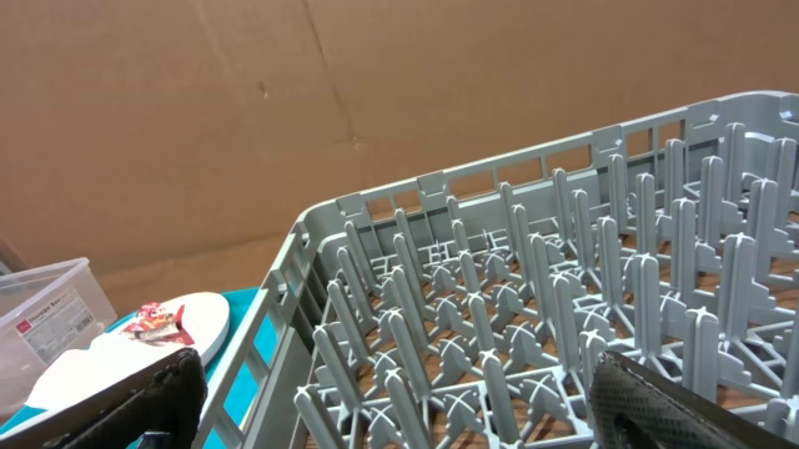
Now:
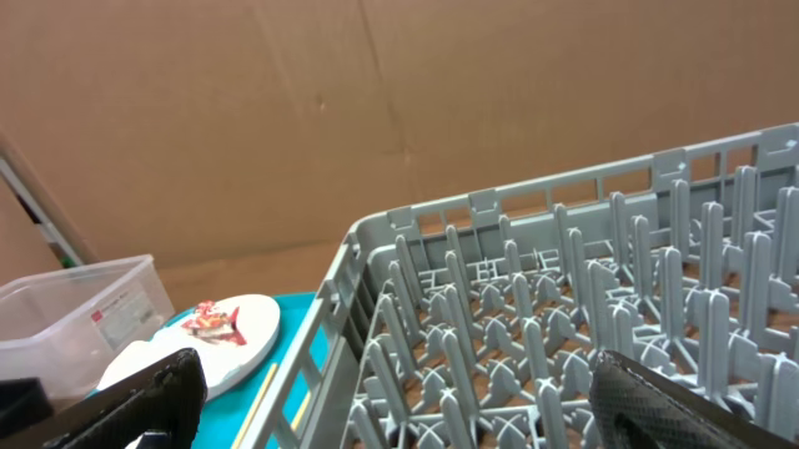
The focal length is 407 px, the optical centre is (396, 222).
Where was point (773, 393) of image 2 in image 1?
[696, 345]
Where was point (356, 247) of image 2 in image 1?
[305, 236]
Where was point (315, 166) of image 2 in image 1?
[262, 157]
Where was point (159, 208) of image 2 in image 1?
[95, 209]
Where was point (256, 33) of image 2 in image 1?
[190, 17]
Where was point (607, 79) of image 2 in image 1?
[548, 60]
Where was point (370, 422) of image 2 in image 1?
[315, 409]
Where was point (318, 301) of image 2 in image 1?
[264, 291]
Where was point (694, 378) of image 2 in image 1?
[632, 341]
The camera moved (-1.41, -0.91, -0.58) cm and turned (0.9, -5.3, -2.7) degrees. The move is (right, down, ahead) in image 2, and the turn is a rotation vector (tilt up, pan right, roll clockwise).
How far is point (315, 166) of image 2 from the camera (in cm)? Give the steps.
Match in image 1: (262, 157)
Lens distortion: small
Without the rotation = (262, 157) rotated by (-0.9, 5.3, 2.7) degrees = (306, 160)
Shift in x = 306 − 315 = -9 px, too small to triangulate
Depth ≈ 66.3 cm
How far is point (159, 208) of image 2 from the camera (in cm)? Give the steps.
Match in image 1: (95, 209)
Lens distortion: small
Without the rotation = (95, 209) rotated by (-0.9, 5.3, 2.7) degrees = (151, 204)
Shift in x = 151 − 159 = -8 px, too small to triangulate
Depth ≈ 78.4 cm
